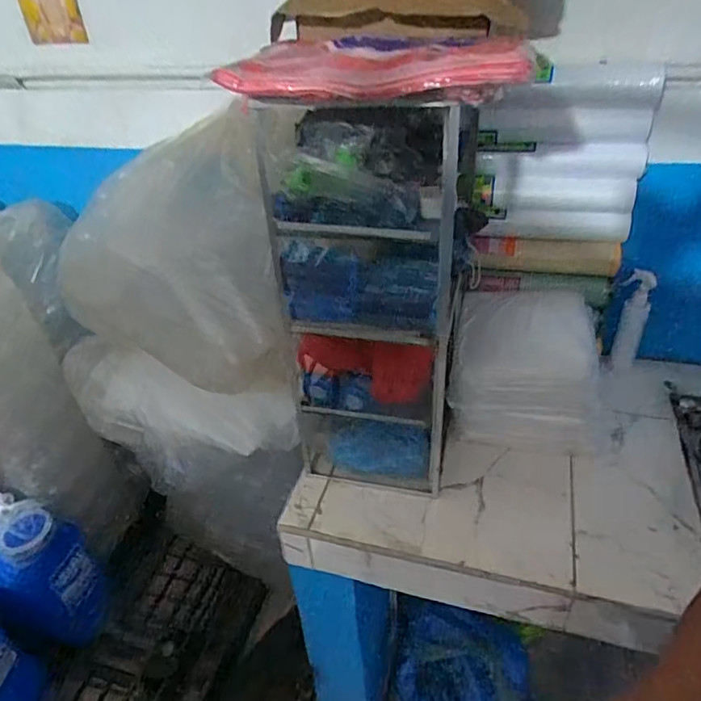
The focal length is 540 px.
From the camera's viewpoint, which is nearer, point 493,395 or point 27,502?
point 493,395

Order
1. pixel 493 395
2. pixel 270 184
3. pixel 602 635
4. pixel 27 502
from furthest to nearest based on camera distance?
pixel 27 502 > pixel 493 395 > pixel 602 635 > pixel 270 184

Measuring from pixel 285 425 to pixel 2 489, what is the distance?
93.8 cm

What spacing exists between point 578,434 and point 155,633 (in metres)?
1.362

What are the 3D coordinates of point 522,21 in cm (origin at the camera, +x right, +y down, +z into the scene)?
(24.7, -47.2, 76.8)

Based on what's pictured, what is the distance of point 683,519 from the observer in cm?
86.6

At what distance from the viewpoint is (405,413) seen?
2.768 feet

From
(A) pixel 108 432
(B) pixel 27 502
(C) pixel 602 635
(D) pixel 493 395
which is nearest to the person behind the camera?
(C) pixel 602 635

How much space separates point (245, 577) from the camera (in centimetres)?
167.2

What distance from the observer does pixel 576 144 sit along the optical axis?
1054mm

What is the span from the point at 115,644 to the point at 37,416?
718 mm

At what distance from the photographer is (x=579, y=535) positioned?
84.3 cm

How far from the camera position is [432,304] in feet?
2.447

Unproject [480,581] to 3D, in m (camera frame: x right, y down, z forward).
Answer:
(0.197, 0.352, 0.814)

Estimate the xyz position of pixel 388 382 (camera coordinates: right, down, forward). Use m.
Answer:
(0.057, 0.049, 0.815)

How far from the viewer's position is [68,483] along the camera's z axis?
145.4 centimetres

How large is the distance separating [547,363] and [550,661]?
654 millimetres

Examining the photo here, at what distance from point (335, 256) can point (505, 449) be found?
49.2 centimetres

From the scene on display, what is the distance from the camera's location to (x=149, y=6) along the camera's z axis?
1.079 meters

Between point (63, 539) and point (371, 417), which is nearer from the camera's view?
point (371, 417)

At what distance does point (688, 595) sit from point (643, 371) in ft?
1.657

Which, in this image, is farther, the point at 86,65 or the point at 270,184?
the point at 86,65

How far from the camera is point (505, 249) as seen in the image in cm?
113.6
